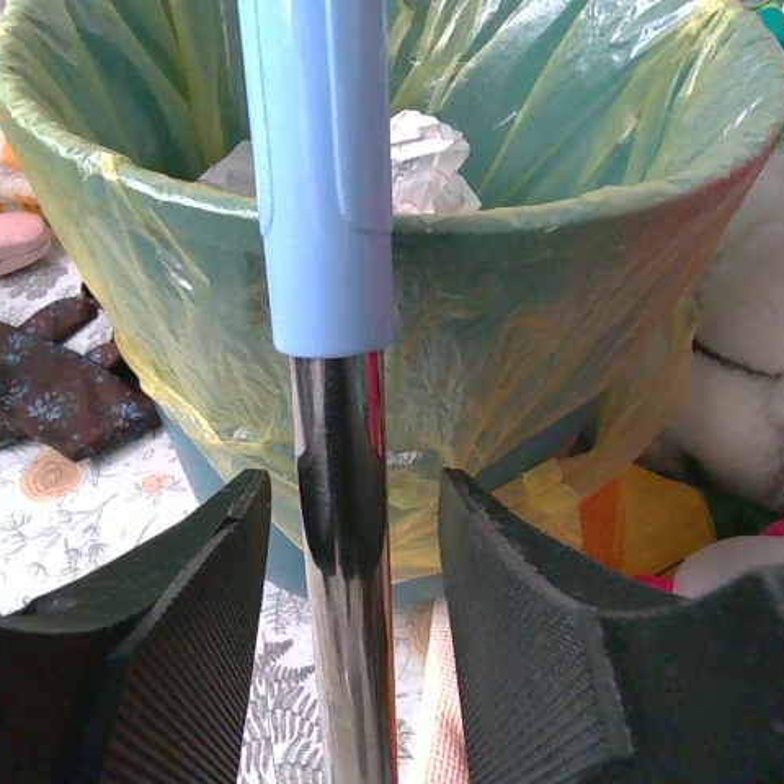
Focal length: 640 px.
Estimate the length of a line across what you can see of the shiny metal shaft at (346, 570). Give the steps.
True span ≈ 1.7 cm
Endpoints: (307, 572), (389, 568)
Span in pixels = sqrt((389 - 307)^2 + (572 - 568)^2) = 82 px
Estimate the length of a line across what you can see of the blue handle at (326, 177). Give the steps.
True span ≈ 2.2 cm
Endpoints: (256, 180), (389, 176)
Span in pixels = sqrt((389 - 256)^2 + (180 - 176)^2) = 133 px
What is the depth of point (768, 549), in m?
0.281
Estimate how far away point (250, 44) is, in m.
0.099
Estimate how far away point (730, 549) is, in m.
0.292
